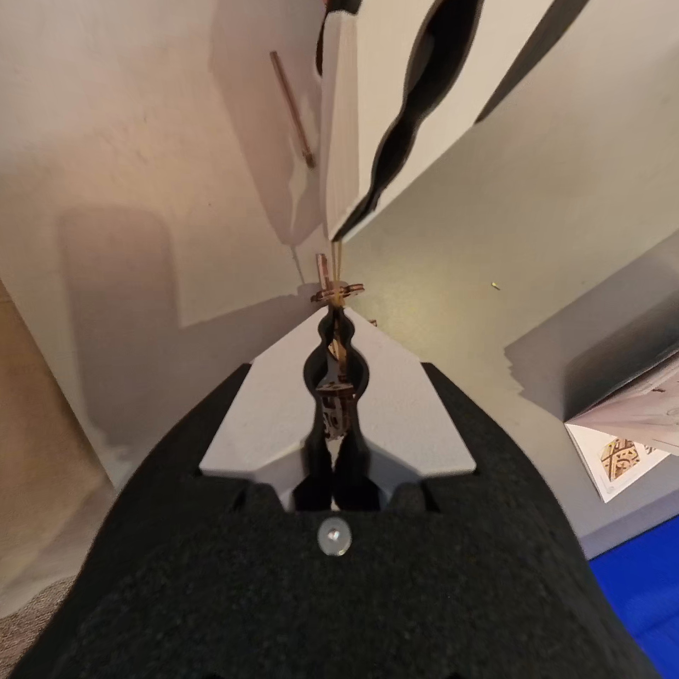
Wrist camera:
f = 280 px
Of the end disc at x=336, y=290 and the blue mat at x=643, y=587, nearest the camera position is the end disc.
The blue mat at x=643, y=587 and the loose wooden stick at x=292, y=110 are 41.0 centimetres apart.
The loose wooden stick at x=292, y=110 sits 15.1 centimetres from the camera.
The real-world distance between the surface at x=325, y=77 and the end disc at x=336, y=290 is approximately 8.2 centimetres.
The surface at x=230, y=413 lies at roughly 7.8 centimetres from the camera.
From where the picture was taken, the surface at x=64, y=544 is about 21.6 centimetres away.
